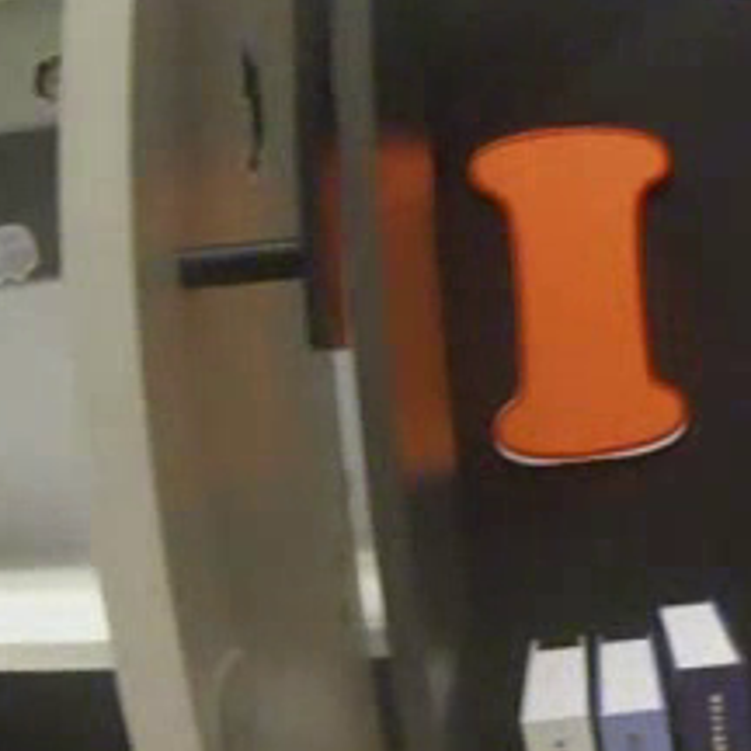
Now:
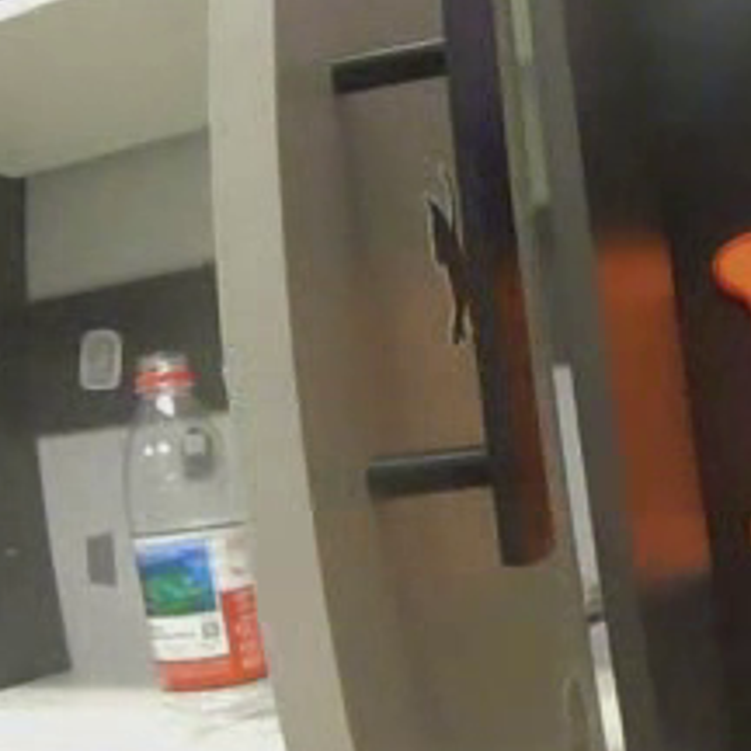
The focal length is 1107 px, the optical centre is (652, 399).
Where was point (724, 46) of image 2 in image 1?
out of view
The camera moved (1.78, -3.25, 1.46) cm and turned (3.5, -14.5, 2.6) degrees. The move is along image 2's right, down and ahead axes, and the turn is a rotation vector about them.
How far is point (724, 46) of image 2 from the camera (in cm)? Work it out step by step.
Match in image 1: out of view, so can't triangulate
Depth by eye ≈ 90.2 cm
